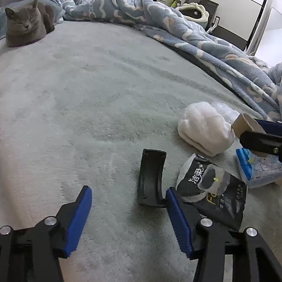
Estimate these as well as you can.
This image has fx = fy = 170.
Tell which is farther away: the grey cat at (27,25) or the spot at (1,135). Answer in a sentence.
The more distant is the grey cat at (27,25).
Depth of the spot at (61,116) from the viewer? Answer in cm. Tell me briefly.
17.6 centimetres or so.
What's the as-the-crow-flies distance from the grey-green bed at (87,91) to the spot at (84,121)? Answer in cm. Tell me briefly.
About 6.2 centimetres.
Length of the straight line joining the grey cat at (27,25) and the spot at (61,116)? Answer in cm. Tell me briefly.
Close to 37.9 centimetres.
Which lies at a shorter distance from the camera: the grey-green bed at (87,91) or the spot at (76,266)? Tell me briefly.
Looks like the spot at (76,266).
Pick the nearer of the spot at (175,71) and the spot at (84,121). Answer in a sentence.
It's the spot at (84,121).
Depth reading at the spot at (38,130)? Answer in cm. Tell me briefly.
Roughly 15.9 centimetres.
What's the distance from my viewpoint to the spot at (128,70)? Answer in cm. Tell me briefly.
About 28.7 centimetres.
